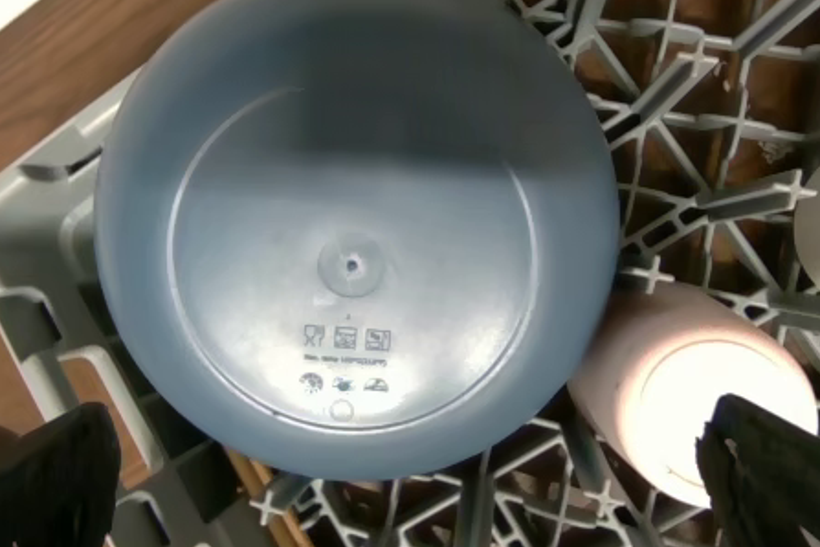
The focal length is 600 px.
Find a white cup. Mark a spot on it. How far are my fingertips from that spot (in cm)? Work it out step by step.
Where the fingertips would meet: at (398, 452), depth ≈ 9.5 cm
White cup: at (681, 353), depth ≈ 17.9 cm
Forward = object depth - fingertip depth = 17.9 - 9.5 = 8.4 cm
Right of the fingertips ≈ 8.5 cm
Down from the fingertips ≈ 0.1 cm
Total distance = √(forward² + right² + down²) = √(8.4² + 8.5² + 0.1²) = 12.0 cm
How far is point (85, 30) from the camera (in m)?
0.35
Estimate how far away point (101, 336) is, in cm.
26.8
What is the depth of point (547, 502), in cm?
26.9
